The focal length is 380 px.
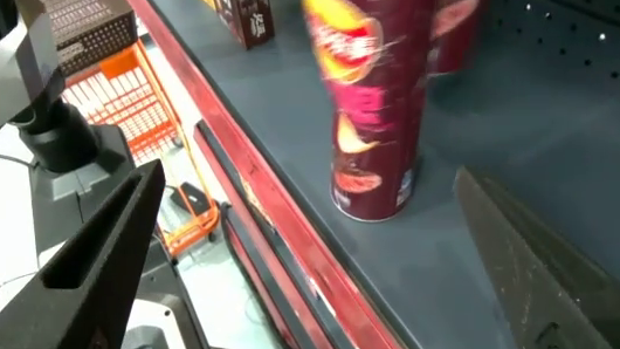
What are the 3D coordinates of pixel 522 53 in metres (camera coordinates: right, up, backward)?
(0.221, 0.127, -0.419)

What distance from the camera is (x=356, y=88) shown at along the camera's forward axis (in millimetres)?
213

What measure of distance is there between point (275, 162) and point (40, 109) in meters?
0.31

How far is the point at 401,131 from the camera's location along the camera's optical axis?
0.789 feet

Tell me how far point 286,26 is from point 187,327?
0.38 m

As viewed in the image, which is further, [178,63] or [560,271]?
[178,63]

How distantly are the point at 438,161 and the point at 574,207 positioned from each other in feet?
0.35

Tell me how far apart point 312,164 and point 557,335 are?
0.946ft

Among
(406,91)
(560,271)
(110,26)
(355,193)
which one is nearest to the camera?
(560,271)

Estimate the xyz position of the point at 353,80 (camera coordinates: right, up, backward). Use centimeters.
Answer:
(2.3, 5.1, -20.9)

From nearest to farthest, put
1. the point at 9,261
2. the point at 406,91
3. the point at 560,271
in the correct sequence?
the point at 560,271 < the point at 406,91 < the point at 9,261

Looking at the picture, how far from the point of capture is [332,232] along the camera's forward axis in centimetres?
31.5

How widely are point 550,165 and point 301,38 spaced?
30.4 cm

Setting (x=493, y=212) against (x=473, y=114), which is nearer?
(x=493, y=212)

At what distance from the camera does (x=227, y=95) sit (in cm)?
43.5

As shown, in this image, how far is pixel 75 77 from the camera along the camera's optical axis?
2.484ft

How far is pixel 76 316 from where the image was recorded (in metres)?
0.07

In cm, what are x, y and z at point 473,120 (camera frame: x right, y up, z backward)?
(15.2, 5.1, -37.3)

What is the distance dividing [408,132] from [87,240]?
0.20 meters

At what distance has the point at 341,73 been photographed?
0.689 ft

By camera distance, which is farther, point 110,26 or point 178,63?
point 110,26

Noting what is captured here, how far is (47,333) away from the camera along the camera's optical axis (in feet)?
0.21

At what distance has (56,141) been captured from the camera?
479 mm
